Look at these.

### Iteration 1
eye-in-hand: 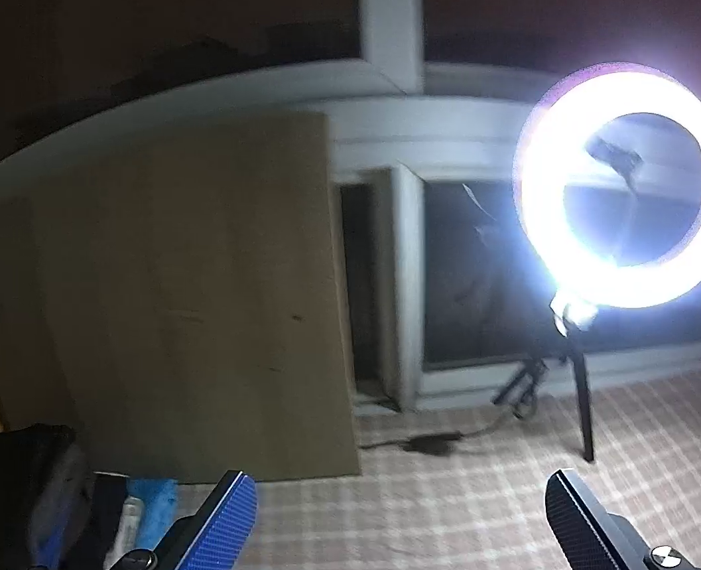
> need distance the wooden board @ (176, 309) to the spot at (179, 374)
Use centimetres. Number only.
7.3
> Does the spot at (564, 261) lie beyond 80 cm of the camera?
No
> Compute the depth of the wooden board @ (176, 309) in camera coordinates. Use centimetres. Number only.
38.5
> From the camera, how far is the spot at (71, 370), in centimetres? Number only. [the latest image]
38.7

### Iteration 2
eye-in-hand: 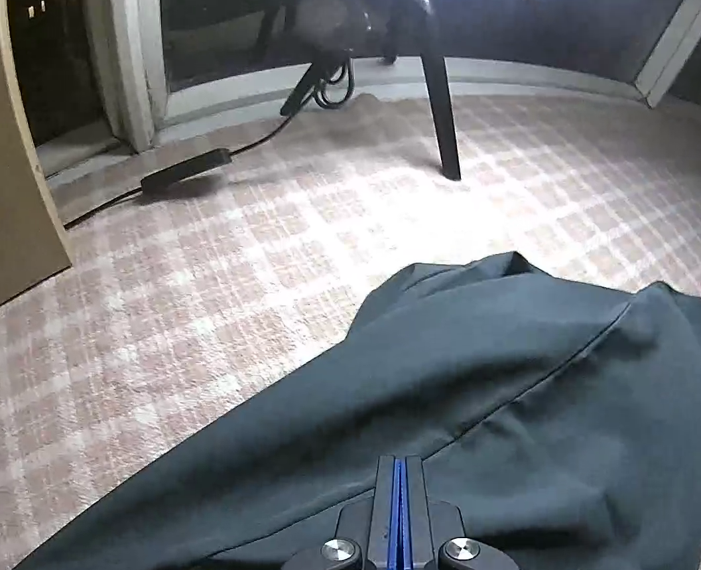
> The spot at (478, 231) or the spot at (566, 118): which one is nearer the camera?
spot at (478, 231)
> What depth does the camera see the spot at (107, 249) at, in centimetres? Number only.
26.2
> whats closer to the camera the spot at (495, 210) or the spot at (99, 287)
spot at (99, 287)
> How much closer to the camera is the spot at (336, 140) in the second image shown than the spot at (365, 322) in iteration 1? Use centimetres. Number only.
18.4

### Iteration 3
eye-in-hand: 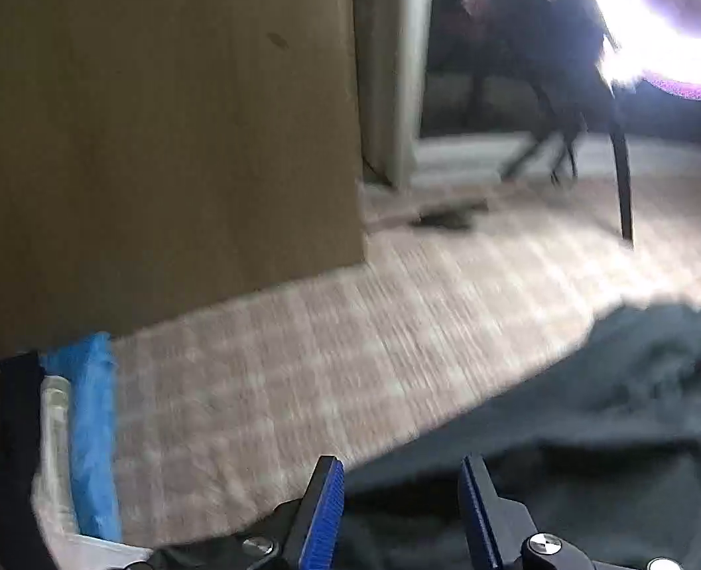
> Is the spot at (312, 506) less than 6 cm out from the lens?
No
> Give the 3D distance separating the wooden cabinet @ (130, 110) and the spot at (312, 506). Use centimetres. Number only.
27.2
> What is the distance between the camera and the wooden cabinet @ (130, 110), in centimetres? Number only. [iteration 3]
23.5
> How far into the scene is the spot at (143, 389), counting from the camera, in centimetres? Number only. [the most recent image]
32.0

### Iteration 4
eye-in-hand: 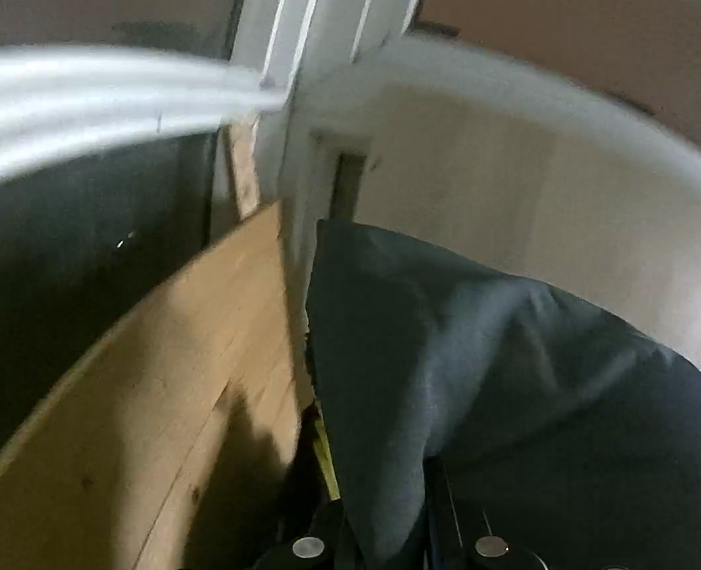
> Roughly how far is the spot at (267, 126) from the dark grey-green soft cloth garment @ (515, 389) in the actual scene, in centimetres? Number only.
33.5
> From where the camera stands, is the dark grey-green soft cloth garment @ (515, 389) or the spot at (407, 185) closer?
dark grey-green soft cloth garment @ (515, 389)
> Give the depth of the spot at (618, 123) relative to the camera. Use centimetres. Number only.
33.8
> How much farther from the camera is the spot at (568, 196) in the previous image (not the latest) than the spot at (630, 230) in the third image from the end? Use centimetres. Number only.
11.9
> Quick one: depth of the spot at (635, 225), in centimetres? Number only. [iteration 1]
37.0
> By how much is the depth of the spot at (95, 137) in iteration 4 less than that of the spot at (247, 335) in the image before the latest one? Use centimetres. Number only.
16.0
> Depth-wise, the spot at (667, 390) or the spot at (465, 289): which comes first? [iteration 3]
spot at (667, 390)
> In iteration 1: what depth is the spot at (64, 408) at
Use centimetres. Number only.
39.7
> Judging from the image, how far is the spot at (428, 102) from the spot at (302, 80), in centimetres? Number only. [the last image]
12.5
